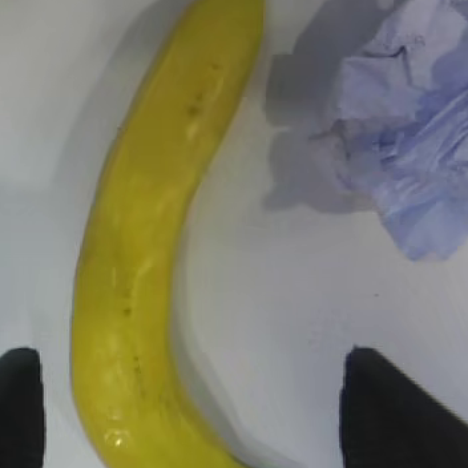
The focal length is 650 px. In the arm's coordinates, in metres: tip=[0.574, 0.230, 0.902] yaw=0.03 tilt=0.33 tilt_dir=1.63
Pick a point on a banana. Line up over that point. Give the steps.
Banana: pixel (149, 435)
Spot straight below the gripper: (191, 295)
Gap right in the picture ≈ -0.013 m
Gap up in the picture ≈ -0.041 m
Picture right, in the arm's axes = (cos(yaw), sin(yaw)) = (cos(0.03), sin(0.03)) = (1.000, 0.030)
Picture up, in the arm's axes = (-sin(yaw), cos(yaw)) = (-0.030, 1.000)
Move = gap right · picture right + gap up · picture up = -0.013 · (1.000, 0.030) + (-0.041) · (-0.030, 1.000) = (-0.012, -0.041) m
Target = tip + move = (0.574, 0.230) + (-0.012, -0.041) = (0.562, 0.189) m
Length of the move = √((-0.012)² + (-0.041)²) = 0.043 m
Lined up before moving (within 0.02 m)? 0.043 ≥ 0.02, so no
